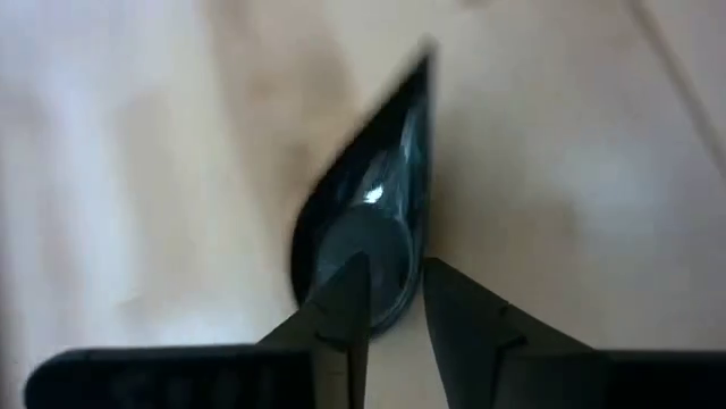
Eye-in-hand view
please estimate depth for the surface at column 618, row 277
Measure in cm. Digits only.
10.1
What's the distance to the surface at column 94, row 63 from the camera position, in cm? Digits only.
20.0
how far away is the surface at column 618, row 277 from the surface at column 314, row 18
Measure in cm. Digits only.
13.8
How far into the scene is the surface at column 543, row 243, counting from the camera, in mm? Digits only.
109
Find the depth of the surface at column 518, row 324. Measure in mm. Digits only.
67
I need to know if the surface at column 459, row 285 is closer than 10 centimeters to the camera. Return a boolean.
true
